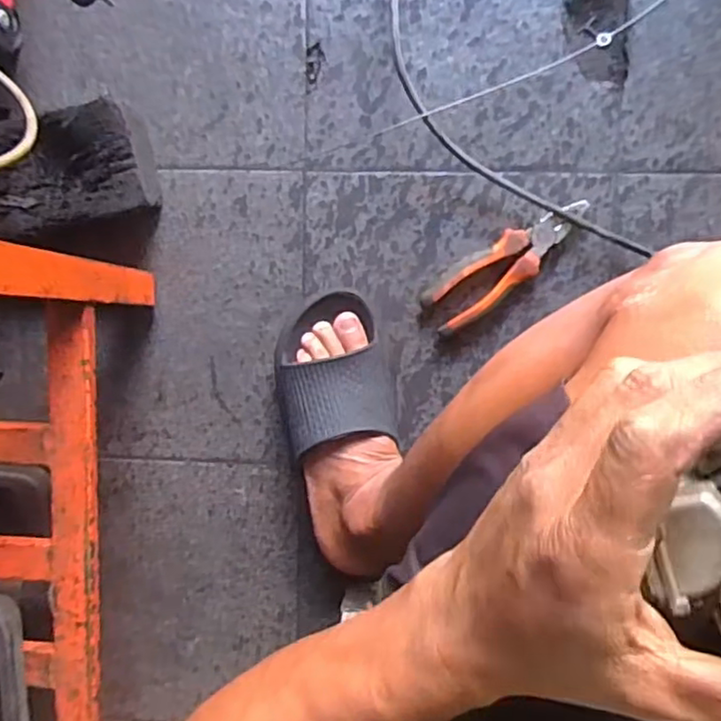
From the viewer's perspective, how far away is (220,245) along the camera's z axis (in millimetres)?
655

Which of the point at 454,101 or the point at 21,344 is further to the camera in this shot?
the point at 21,344

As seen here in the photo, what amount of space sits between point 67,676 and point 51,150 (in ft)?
1.559

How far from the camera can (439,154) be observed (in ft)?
2.053

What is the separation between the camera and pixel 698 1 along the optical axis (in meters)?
0.592

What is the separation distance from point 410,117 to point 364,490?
35.6 centimetres

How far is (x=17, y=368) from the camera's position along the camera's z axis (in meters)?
0.694

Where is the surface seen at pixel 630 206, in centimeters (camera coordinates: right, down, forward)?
(25.8, -14.7, 61.7)

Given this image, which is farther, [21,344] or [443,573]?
[21,344]

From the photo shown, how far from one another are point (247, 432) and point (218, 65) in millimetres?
368

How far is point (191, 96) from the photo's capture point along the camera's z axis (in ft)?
2.098

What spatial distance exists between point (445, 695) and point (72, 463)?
0.393 meters

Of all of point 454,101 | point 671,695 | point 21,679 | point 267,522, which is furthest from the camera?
point 267,522

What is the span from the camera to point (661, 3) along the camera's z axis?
59.6cm

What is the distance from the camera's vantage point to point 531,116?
0.617 metres

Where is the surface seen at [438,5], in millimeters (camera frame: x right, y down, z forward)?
(74, -337, 612)

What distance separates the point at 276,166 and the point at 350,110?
0.296 ft

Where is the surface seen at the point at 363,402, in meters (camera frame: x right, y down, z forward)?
(0.003, 0.039, 0.595)

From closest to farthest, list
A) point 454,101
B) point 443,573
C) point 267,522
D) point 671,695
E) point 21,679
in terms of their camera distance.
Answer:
point 671,695, point 443,573, point 21,679, point 454,101, point 267,522

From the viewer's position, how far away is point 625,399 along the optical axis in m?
0.209

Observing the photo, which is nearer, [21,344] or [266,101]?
[266,101]

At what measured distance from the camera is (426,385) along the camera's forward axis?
2.140ft

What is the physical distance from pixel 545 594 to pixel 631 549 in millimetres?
34
